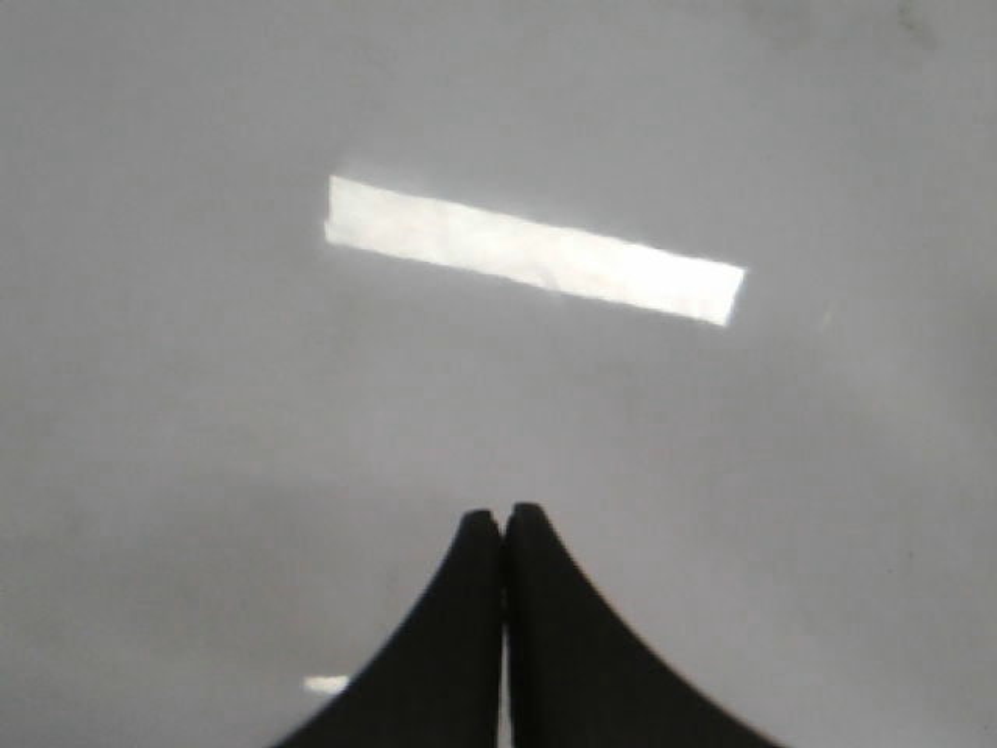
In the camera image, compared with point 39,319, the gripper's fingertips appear lower.
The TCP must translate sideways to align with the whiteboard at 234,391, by 7 cm left.
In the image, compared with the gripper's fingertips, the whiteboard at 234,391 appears higher.
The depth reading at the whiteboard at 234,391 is 20 cm.
